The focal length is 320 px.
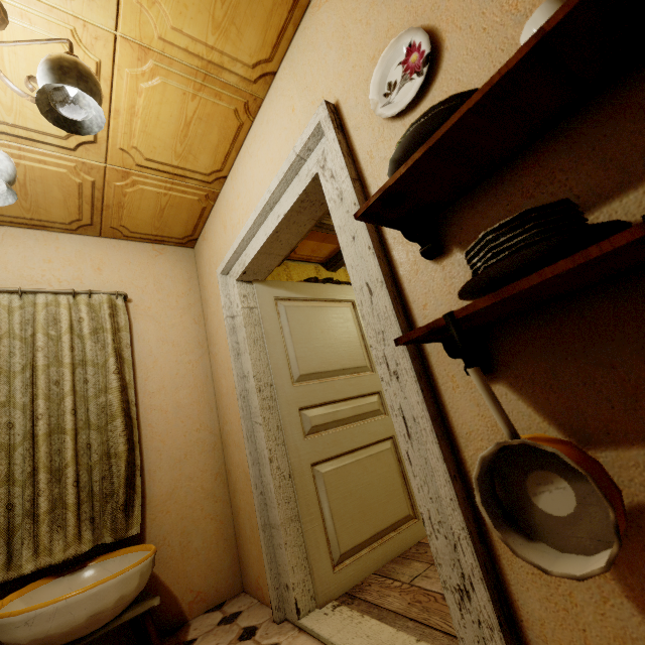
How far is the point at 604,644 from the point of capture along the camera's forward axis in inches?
28.8

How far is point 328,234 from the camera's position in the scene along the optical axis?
3.58 m

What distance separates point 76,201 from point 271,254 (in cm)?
153

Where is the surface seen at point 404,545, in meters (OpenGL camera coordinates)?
(0.58, -1.57, -2.27)

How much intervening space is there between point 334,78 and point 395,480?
255cm

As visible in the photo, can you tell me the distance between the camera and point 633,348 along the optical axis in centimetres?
68

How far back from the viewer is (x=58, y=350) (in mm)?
2223

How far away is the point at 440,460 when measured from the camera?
986 mm

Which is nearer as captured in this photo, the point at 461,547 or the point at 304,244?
the point at 461,547

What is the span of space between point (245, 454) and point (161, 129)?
7.23 ft

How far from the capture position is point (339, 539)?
2.02 meters

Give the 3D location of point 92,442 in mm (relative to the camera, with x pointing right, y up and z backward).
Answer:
(-1536, -803, -2150)

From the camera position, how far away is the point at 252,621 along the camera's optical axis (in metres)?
1.93

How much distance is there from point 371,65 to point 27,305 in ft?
8.56

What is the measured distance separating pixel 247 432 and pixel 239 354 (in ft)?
1.78

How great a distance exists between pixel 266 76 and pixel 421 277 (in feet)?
5.31

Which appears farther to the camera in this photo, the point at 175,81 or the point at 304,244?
the point at 304,244

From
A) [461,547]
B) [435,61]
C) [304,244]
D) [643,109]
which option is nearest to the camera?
[643,109]

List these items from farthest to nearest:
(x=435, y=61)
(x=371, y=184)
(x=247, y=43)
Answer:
(x=247, y=43) > (x=371, y=184) > (x=435, y=61)

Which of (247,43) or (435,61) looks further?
(247,43)

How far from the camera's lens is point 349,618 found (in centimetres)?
167

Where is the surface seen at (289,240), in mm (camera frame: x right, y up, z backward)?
(-208, 521, -2047)

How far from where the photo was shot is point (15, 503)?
1861 millimetres
